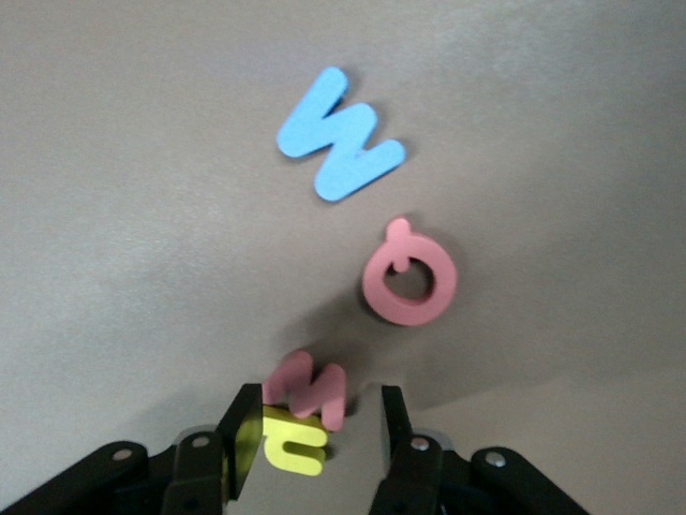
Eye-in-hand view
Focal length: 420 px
What's the distance between pixel (x=394, y=233) and the small red letter near (x=307, y=388)? I need it in inches.
Answer: 2.7 in.
Of the two, pixel (x=605, y=20) and pixel (x=184, y=363), which one is farther back?
Answer: Pixel (x=184, y=363).
Could you check if pixel (x=71, y=474) is closer to the camera than 2 in?
Answer: No.
How far into the scene is pixel (x=185, y=103), counting from the camera? I need it in inches.
Answer: 5.8 in.
the depth at the small red letter near (x=307, y=388)? I need it in inches.
Answer: 6.3 in.
Which is closest to the camera between pixel (x=581, y=385) and pixel (x=573, y=38)?
Answer: Pixel (x=573, y=38).
Is the camera more than 10 in away from pixel (x=394, y=233)?
Answer: No.
